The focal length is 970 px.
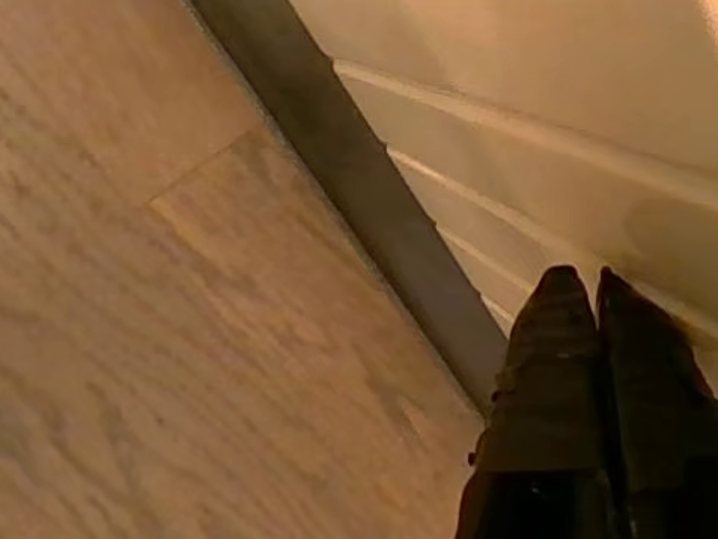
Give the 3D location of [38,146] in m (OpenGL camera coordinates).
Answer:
(-0.143, 0.055, -0.466)

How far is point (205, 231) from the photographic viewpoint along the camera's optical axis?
19.57 inches

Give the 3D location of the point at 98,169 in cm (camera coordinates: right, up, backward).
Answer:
(-11.9, 4.6, -47.6)

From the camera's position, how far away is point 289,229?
50.9cm

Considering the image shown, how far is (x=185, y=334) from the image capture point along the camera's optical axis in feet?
1.66

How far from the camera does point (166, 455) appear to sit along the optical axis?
519 millimetres

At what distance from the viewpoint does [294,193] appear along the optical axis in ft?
1.65

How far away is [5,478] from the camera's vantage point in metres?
0.50

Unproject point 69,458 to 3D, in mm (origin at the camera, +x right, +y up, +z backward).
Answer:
(-145, -96, -505)

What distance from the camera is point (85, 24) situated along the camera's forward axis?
1.507ft

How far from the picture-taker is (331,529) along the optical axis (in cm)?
55.7

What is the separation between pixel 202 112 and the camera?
483 mm

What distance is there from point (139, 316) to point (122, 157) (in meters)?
0.08
